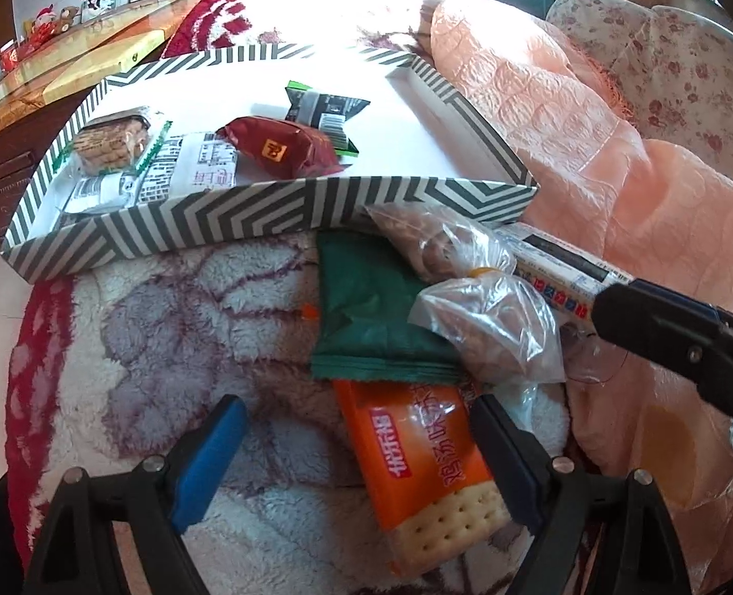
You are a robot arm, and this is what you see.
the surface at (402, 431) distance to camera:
10 cm.
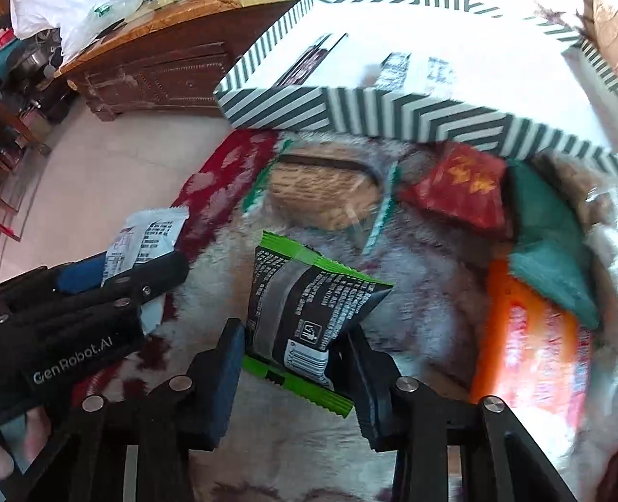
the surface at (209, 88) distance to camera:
70 cm.
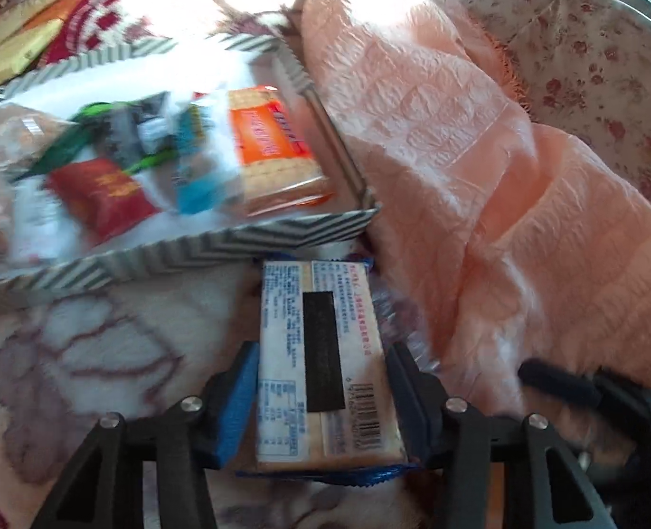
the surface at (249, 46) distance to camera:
22 cm.
